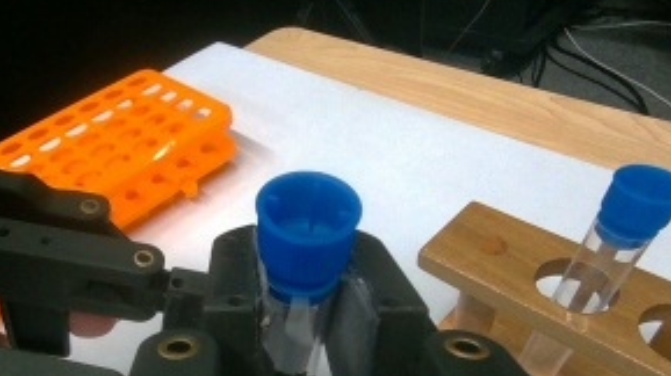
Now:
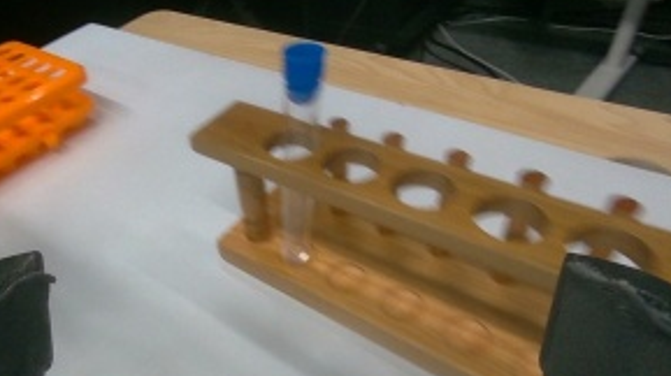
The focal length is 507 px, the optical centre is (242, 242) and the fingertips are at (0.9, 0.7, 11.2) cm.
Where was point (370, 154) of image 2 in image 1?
out of view
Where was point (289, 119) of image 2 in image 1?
[584, 252]
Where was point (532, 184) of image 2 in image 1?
out of view
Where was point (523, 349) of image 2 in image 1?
out of view
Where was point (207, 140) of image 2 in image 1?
[440, 258]
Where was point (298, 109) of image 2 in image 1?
[622, 252]
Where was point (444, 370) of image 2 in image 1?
out of view
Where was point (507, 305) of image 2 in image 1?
out of view
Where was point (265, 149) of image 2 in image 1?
[535, 287]
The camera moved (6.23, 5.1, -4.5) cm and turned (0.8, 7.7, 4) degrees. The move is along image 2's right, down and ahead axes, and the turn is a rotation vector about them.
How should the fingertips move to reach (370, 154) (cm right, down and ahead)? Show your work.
In image 1: out of view, so can't triangulate
Depth ≈ 20.2 cm
Right of the camera = (x − centre x) × depth ÷ focal length = (370 − 242) × 20.2 ÷ 507 = 5.1 cm
Down from the camera = (y − centre y) × depth ÷ focal length = (154 − 242) × 20.2 ÷ 507 = -3.5 cm
Offset = (right, down, depth) − fingertips = (5.1, -3.5, 20.2) − (0.9, 0.7, 11.2) = (4.2, -4.2, 9.0) cm
If I closed now, would that point be between the fingertips? no
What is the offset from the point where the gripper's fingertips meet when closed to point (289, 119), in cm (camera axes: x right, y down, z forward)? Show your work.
In image 1: (584, 252)
Lens distortion: small
Without the rotation = (584, 252) rotated by (-0.8, -7.7, -4) degrees = (493, 238)
Parallax in x = 493 − 289 = 204 px
Pixels from centre = 493 − 242 = 251 px
Depth = (focal length × move right − pixels from centre × move ahead) ÷ parallax = (507 × 6.23 − 251 × (-4.5)) ÷ 204 = (3158.61 − (-1129.5)) ÷ 204 = 4288.11 ÷ 204 = 21.0 cm
Right of the camera = (x − centre x) × depth ÷ focal length = (289 − 242) × 21.0 ÷ 507 = 1.9 cm
Down from the camera = (y − centre y) × depth ÷ focal length = (119 − 242) × 21.0 ÷ 507 = -5.1 cm
Offset = (right, down, depth) − fingertips = (1.9, -5.1, 21.0) − (0.9, 0.7, 11.2) = (1.0, -5.8, 9.8) cm
If I closed now, would that point be between the fingertips? no
